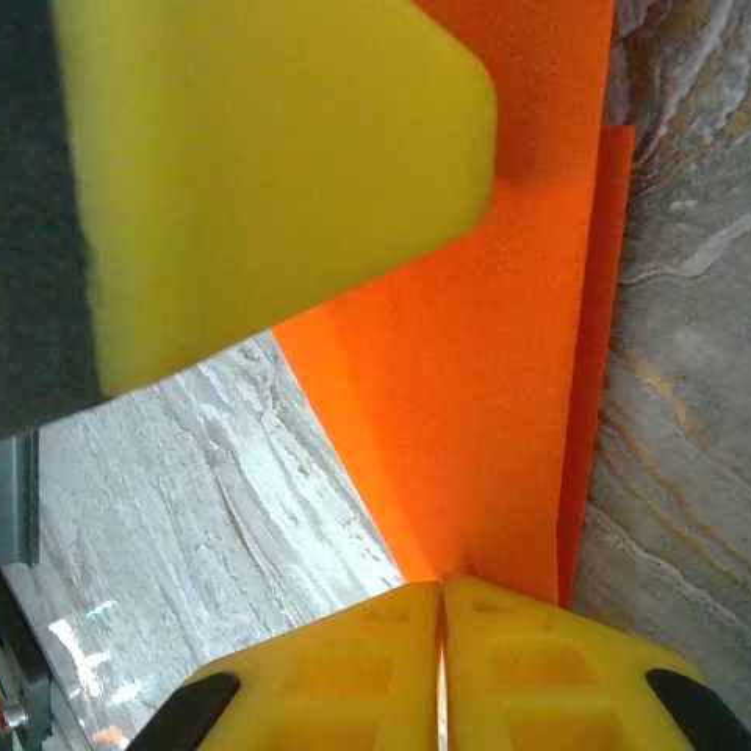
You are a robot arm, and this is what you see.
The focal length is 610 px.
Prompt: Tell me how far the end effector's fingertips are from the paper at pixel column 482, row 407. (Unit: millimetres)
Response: 33 mm

